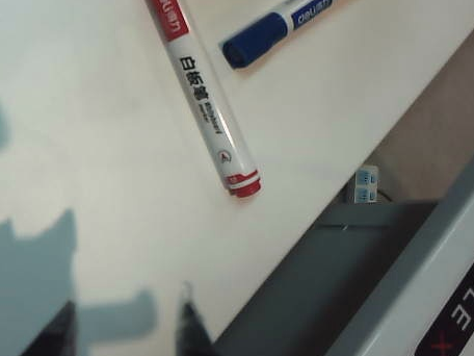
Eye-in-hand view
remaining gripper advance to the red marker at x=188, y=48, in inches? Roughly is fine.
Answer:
6
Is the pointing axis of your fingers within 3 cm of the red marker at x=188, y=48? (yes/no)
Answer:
Yes.
